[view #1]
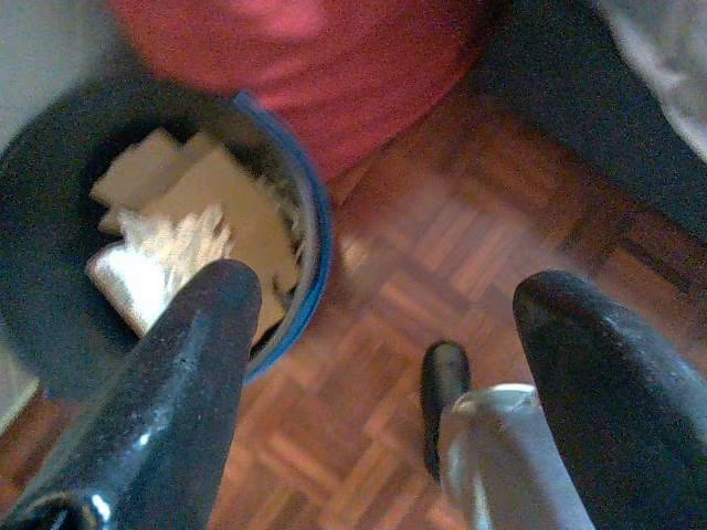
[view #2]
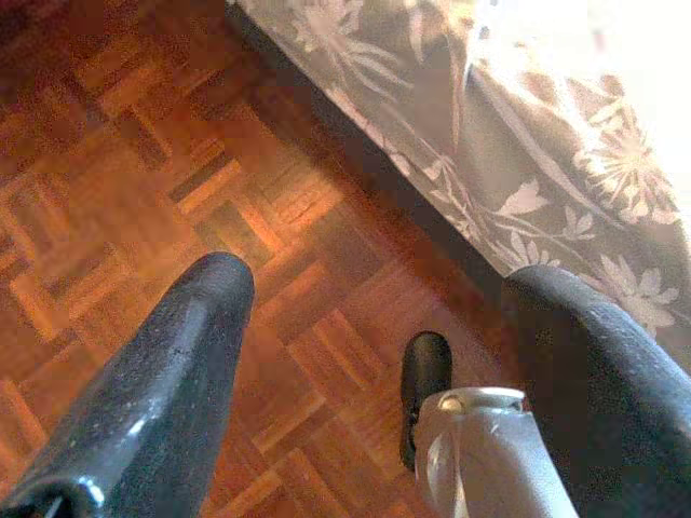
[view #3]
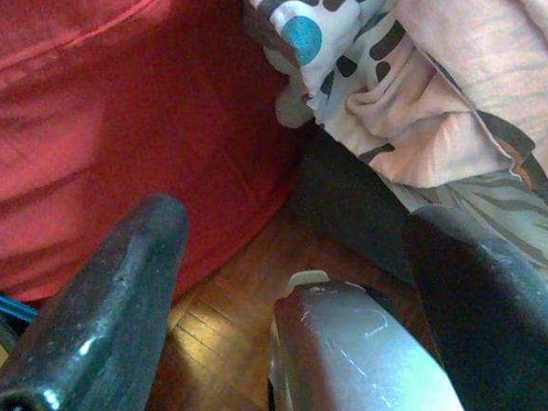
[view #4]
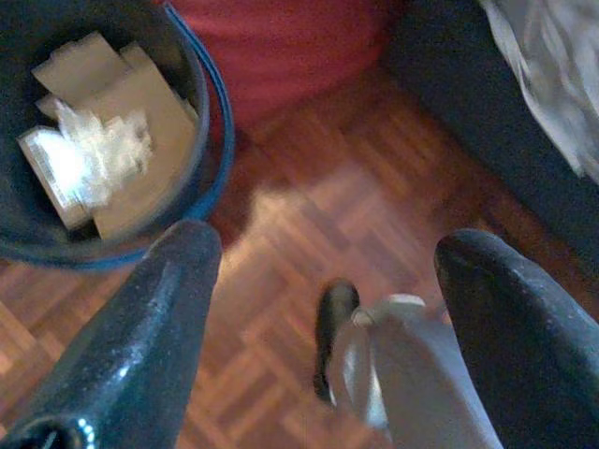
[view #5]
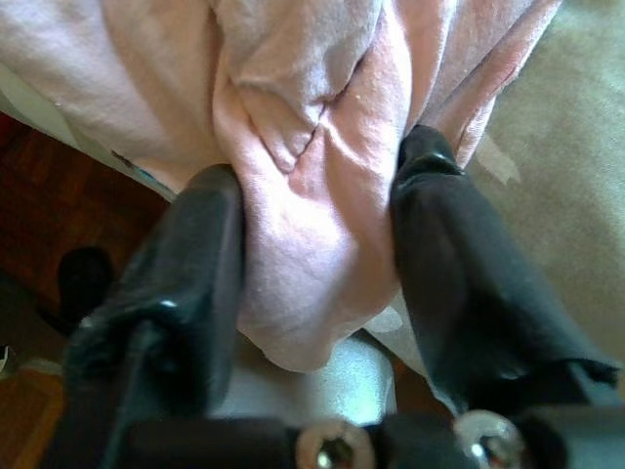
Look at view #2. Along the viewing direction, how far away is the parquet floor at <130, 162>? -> About 737 mm from the camera.
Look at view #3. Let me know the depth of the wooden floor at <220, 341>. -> Depth: 562 mm.
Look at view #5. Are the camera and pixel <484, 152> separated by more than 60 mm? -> Yes
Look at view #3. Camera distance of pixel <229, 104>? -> I'd estimate 429 mm.
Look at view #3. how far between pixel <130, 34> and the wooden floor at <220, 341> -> approx 457 mm
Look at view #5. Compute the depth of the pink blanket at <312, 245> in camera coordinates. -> That's 81 mm.
